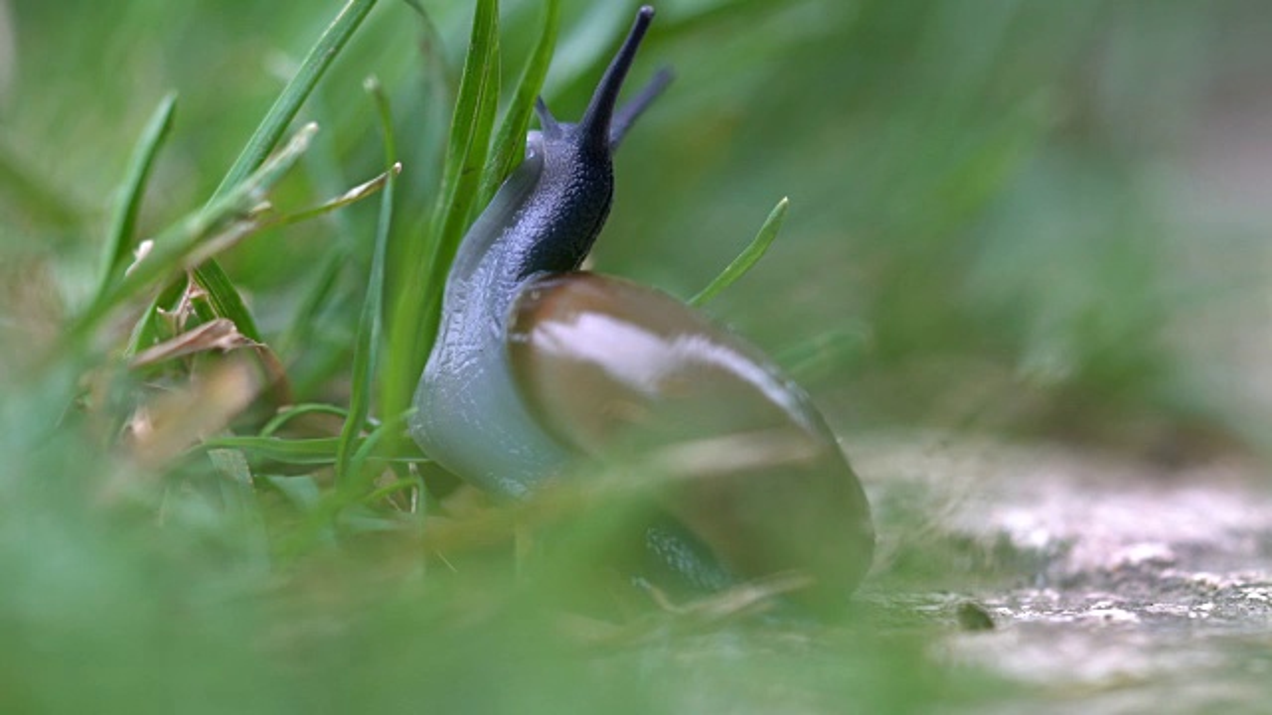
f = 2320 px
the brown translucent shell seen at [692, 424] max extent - 1 cm.
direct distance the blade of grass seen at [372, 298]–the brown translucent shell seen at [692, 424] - 1 cm.
